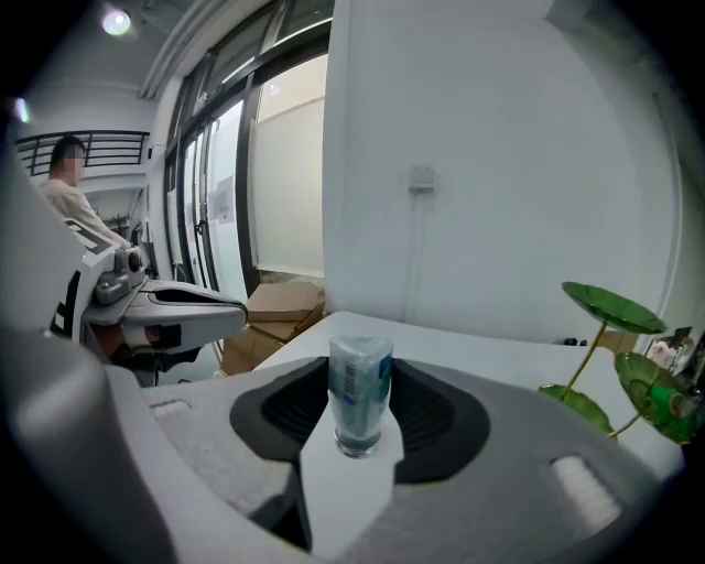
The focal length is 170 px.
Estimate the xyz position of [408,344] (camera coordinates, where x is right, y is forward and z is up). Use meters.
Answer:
(0.151, 0.455, -0.192)

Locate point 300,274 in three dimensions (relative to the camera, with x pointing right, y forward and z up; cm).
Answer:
(-40.3, 116.3, 2.6)

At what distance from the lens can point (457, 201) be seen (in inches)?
18.56

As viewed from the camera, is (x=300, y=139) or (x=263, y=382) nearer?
(x=263, y=382)

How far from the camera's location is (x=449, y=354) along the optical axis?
15.79 inches

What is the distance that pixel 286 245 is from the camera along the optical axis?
1.135m

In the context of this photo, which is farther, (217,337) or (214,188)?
(214,188)

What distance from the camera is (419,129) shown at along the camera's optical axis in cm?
43.5

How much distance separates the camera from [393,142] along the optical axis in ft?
1.566

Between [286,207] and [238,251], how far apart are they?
0.664 m

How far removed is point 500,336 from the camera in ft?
1.711

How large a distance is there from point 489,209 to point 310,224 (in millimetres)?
944

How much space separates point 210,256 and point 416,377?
2.157 metres

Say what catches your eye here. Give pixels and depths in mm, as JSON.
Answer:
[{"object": "small labelled bottle", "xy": [360, 400], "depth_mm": 84}]

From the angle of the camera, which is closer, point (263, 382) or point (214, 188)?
point (263, 382)

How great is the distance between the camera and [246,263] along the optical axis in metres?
1.251

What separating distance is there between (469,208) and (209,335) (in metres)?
0.672

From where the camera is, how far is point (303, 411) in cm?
6.9
